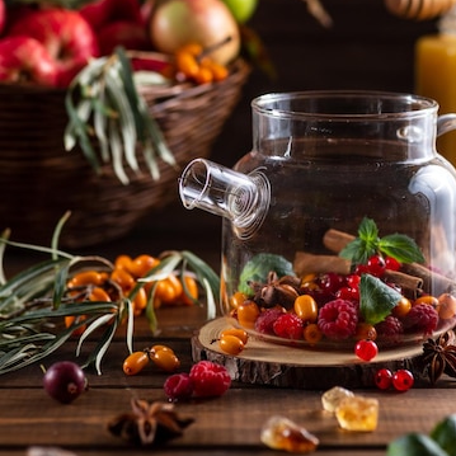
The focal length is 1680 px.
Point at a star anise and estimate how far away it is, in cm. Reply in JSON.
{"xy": [149, 423], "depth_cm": 78.6}
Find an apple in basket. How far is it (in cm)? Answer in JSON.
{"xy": [56, 40], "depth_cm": 112.2}
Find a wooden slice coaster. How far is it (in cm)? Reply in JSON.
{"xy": [291, 363], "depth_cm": 85.4}
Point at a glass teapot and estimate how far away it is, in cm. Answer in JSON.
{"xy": [349, 221], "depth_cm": 89.3}
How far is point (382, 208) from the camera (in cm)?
89.5
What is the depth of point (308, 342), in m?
0.868
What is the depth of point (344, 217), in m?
0.893
